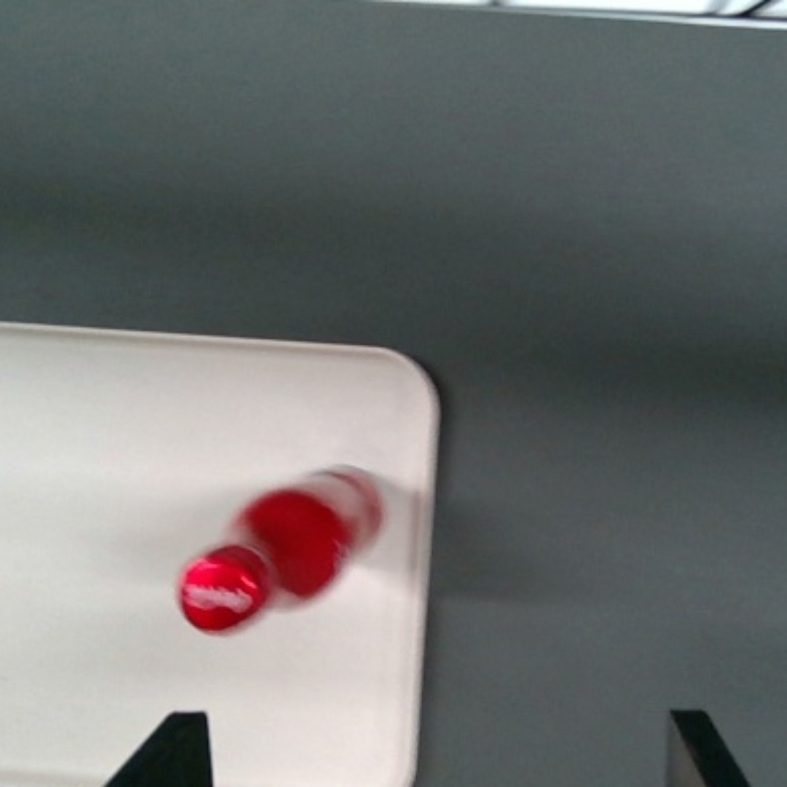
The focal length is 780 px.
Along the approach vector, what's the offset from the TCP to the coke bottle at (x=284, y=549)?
13.6 centimeters in the pointing direction.
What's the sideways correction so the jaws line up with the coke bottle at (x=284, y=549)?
That's 6.4 centimeters to the left.
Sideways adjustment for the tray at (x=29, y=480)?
25.1 centimeters to the left, roughly.
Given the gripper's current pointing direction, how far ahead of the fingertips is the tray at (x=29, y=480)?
Estimated 28.9 centimeters.
